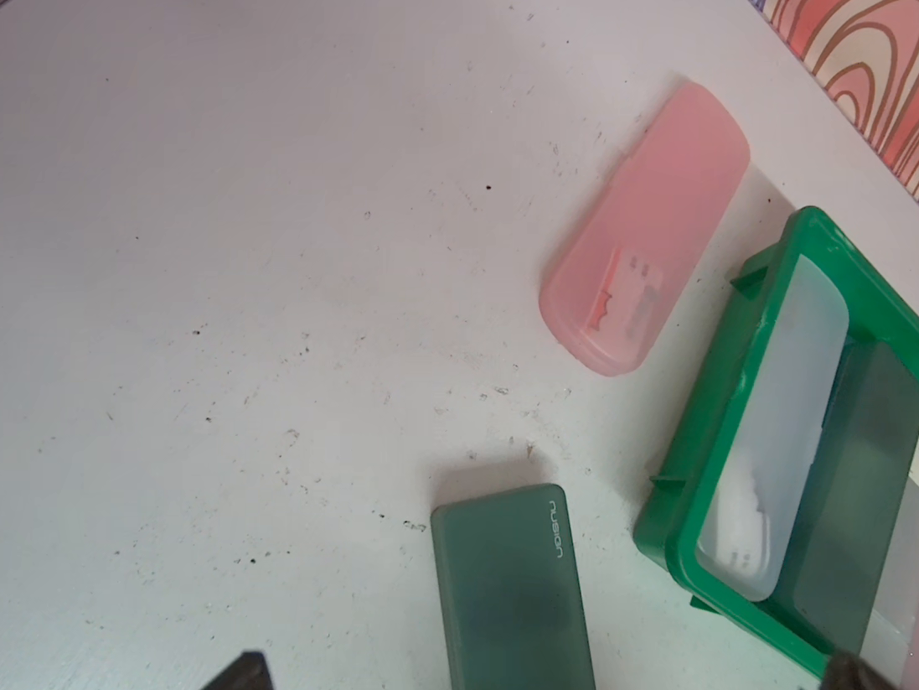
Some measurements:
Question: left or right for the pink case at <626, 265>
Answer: Right

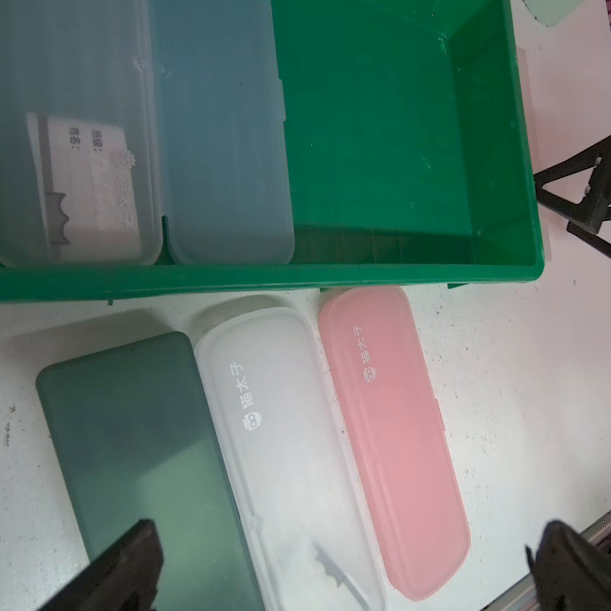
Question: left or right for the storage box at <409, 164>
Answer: Right

